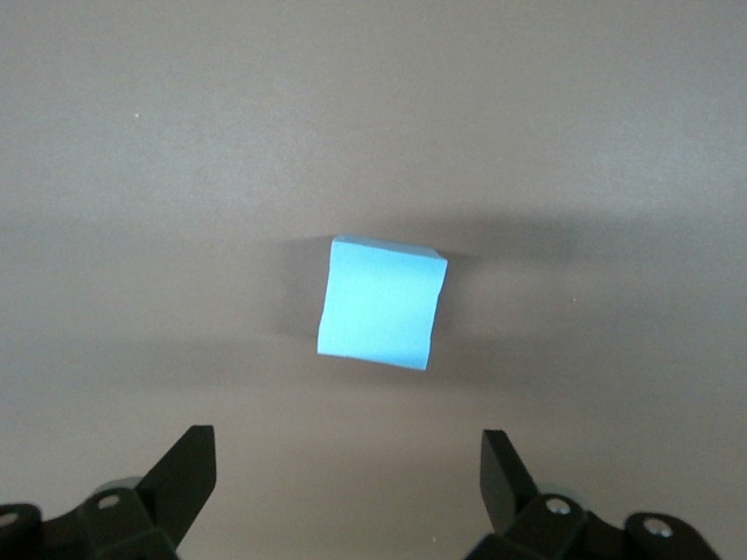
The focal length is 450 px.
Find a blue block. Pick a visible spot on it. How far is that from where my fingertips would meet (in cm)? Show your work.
Where the fingertips would meet: at (348, 455), depth ≈ 16.4 cm
Blue block: at (385, 285), depth ≈ 23.4 cm
Forward = object depth − fingertip depth = 23.4 − 16.4 = 7.0 cm
Right of the fingertips ≈ 1.5 cm
Down from the fingertips ≈ -6.2 cm
Distance = √(forward² + right² + down²) = √(7.0² + 1.5² + (-6.2)²) = 9.5 cm
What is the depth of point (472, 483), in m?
0.320
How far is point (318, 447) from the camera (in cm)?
31.4
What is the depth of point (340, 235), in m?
0.286
